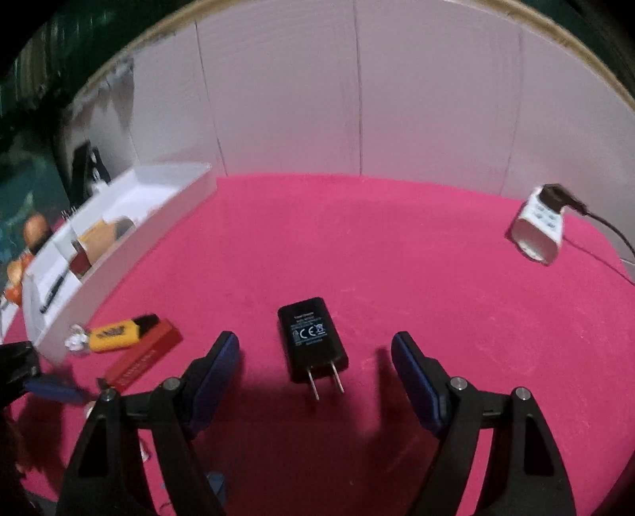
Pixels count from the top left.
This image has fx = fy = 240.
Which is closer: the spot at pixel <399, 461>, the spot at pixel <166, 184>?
spot at pixel <399, 461>
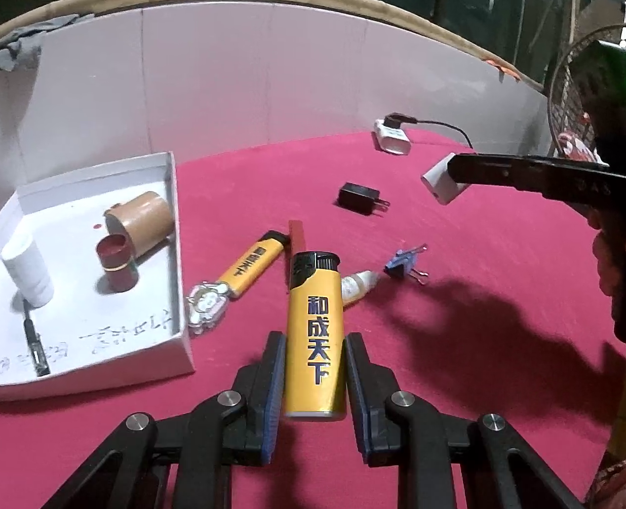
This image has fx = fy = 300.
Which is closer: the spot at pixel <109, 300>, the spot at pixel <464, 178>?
spot at pixel <464, 178>
